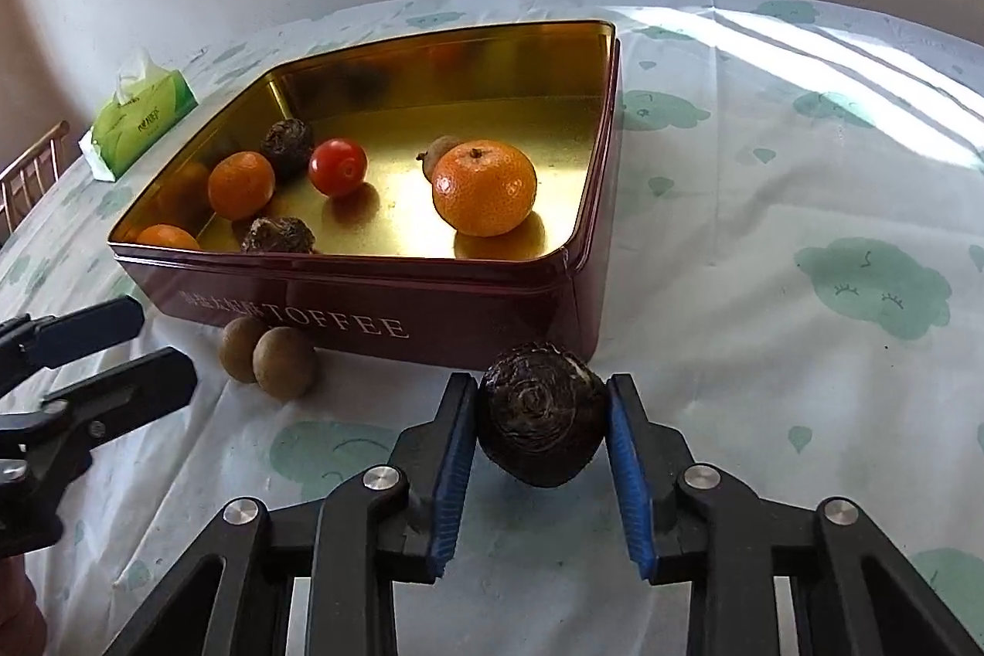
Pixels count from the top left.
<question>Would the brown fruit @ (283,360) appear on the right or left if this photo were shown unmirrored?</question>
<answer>left</answer>
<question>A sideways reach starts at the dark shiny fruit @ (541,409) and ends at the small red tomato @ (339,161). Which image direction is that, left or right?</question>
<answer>left</answer>
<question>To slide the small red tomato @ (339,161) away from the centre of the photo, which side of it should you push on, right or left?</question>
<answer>right</answer>
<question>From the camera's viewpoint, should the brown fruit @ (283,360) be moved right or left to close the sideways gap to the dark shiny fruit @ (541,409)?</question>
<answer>right</answer>
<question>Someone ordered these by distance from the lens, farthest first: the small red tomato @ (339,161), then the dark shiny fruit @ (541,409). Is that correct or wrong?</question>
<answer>correct</answer>
